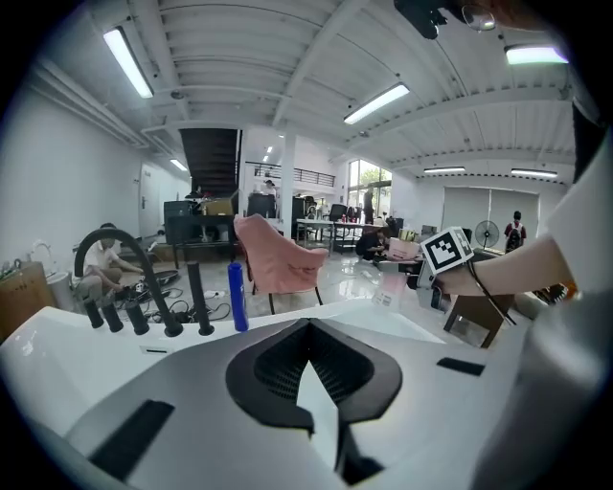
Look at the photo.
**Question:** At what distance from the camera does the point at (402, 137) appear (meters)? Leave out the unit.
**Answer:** 2.470

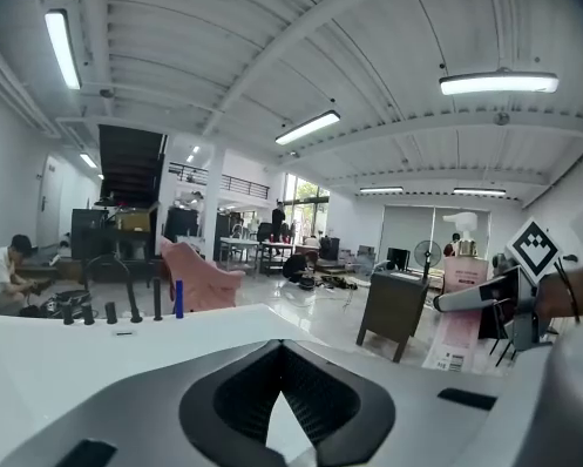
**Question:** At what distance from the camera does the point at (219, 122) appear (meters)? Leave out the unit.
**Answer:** 2.864

